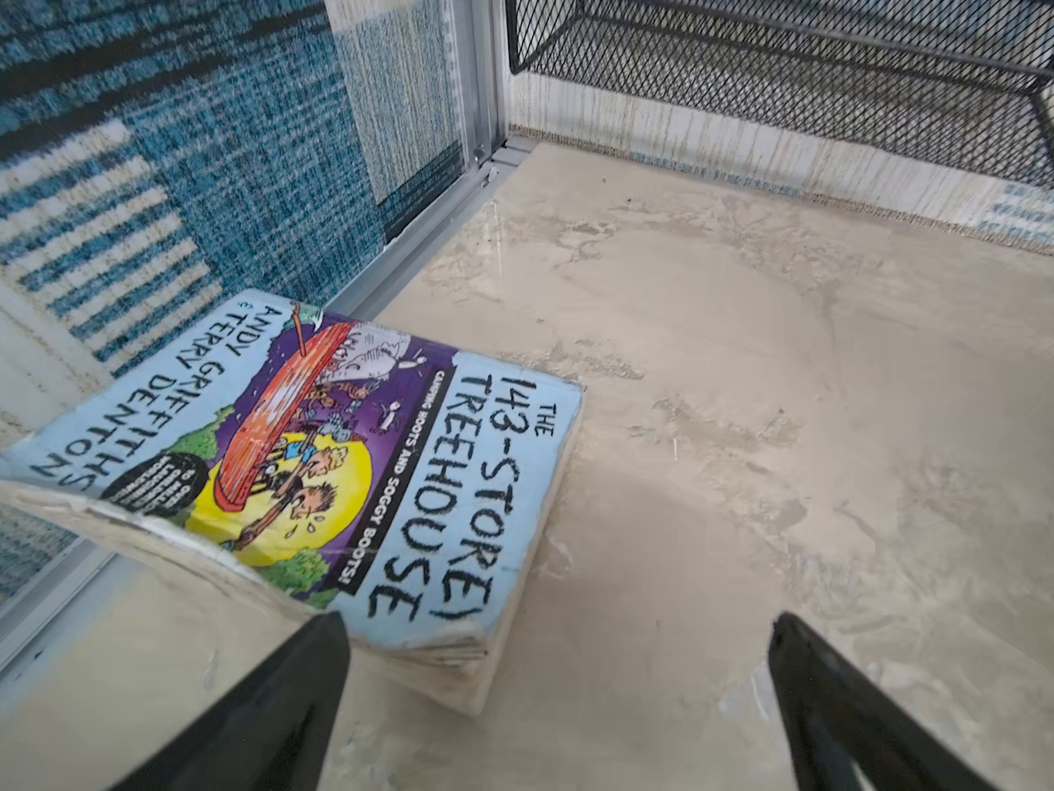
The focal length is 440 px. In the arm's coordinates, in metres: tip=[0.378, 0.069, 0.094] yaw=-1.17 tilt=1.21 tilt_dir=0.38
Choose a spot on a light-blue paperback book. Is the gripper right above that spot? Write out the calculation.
Light-blue paperback book: at (328, 468)
Spot straight below the gripper: (541, 707)
Gap right in the image ≈ -0.084 m
Gap up in the image ≈ 0.069 m
Image right, in the arm's axes = (cos(yaw), sin(yaw)) = (cos(-1.17), sin(-1.17)) = (0.390, -0.921)
Image up, in the arm's axes = (-sin(yaw), cos(yaw)) = (0.921, 0.390)
Move = gap right × image right + gap up × image up = -0.084 × (0.390, -0.921) + 0.069 × (0.921, 0.390) = (0.031, 0.104) m
New position = tip + move = (0.378, 0.069) + (0.031, 0.104) = (0.409, 0.173) m
Length of the move = √(0.031² + 0.104²) = 0.109 m
Lined up (within 0.02 m)? 0.109 ≥ 0.02, so no
